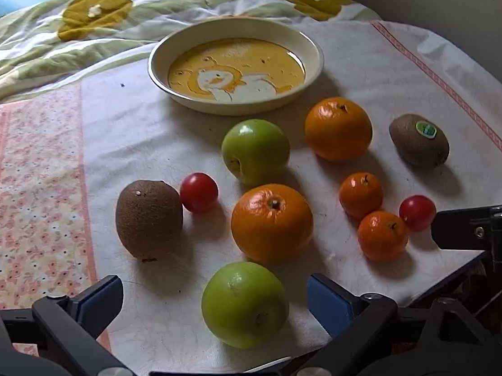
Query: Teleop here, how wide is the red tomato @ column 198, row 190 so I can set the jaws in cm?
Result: 3.0 cm
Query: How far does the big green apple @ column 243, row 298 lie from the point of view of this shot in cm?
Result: 19.2 cm
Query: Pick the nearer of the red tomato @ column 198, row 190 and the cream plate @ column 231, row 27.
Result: the red tomato
